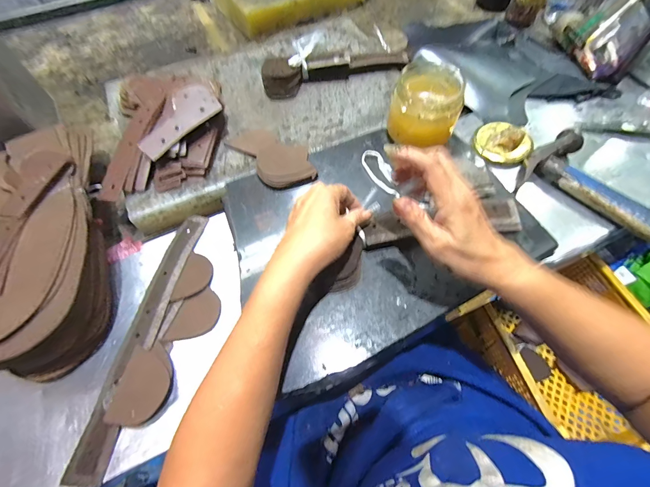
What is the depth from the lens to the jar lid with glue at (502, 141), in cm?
45.3
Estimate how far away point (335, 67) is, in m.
0.480
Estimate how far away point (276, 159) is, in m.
0.409
